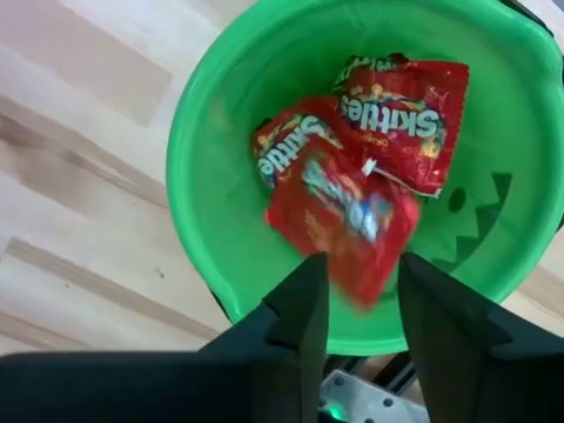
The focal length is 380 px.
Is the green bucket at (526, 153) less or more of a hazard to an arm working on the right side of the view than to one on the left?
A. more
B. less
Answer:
A.
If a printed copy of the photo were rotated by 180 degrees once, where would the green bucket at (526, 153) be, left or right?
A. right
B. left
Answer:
B.
